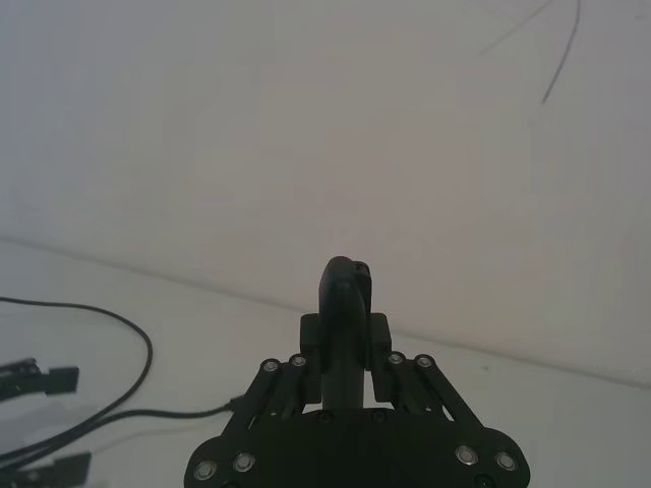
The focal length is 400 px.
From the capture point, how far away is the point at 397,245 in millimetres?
485

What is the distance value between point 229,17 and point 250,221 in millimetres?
229

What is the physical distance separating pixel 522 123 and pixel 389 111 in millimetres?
135

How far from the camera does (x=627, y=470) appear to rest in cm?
35.8

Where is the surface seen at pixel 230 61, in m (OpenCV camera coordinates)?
(-0.105, -0.198, 0.431)

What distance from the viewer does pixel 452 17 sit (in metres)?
0.380

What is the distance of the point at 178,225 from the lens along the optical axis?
532 mm

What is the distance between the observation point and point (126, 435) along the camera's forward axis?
0.320 m

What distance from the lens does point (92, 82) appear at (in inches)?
18.45

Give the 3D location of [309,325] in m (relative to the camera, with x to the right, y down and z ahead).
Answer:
(-0.007, 0.034, 0.164)

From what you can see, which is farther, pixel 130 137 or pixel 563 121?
pixel 130 137

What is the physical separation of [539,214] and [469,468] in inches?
15.86

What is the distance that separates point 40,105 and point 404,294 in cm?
51.3

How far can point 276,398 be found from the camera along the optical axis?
0.134 m

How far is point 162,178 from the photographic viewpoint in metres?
0.509

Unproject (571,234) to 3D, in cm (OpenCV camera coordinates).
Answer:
(26.8, -1.1, 43.7)

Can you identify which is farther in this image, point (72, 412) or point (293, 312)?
point (293, 312)

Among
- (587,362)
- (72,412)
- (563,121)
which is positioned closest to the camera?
(72,412)

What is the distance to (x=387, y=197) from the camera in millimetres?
461

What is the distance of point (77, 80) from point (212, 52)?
177 millimetres

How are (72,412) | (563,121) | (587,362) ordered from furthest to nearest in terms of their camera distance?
(587,362) > (563,121) > (72,412)

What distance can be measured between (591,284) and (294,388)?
0.447 metres

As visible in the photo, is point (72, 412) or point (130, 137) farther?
point (130, 137)
